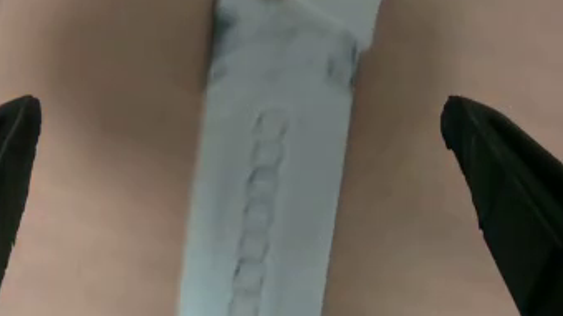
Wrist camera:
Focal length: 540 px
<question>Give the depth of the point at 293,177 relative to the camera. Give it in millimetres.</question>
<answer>Looks like 185 mm.</answer>
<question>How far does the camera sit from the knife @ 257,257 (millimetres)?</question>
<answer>It's about 183 mm away.</answer>
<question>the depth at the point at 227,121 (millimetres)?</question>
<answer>It's about 186 mm away.</answer>
